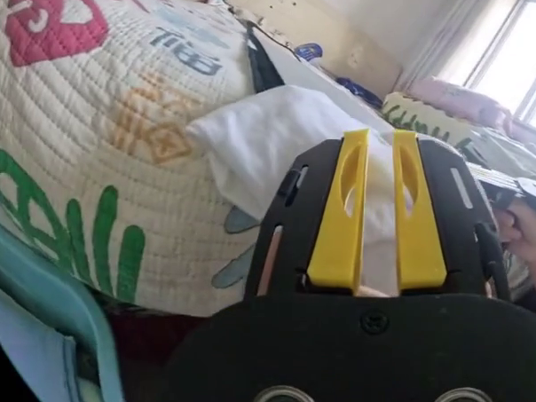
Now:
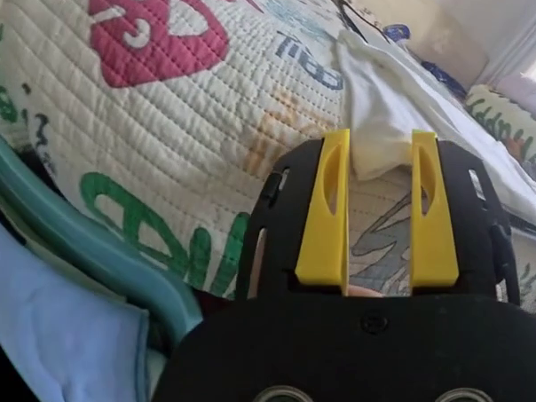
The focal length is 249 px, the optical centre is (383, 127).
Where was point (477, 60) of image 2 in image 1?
[391, 71]
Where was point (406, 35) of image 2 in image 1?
[319, 54]
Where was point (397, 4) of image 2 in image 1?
[306, 24]
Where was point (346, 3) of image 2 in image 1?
[255, 25]
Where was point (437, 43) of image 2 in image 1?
[349, 58]
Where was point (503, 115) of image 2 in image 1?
[419, 117]
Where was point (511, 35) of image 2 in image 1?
[421, 45]
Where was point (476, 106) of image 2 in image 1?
[392, 113]
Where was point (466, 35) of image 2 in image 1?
[377, 49]
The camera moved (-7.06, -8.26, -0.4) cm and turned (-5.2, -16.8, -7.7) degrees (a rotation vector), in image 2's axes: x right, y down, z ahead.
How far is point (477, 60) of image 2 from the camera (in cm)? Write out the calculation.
Match in image 1: (391, 71)
Lens distortion: too large to triangulate
Estimated depth ≈ 324.7 cm
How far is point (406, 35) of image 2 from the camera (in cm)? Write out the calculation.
Match in image 1: (319, 54)
Lens distortion: small
With the camera's turn undone = (319, 54) rotated by (5.2, 16.8, 7.7) degrees = (404, 28)
Shift in y = 28 - 35 = -7 px, too small to triangulate
Estimated depth ≈ 281.3 cm
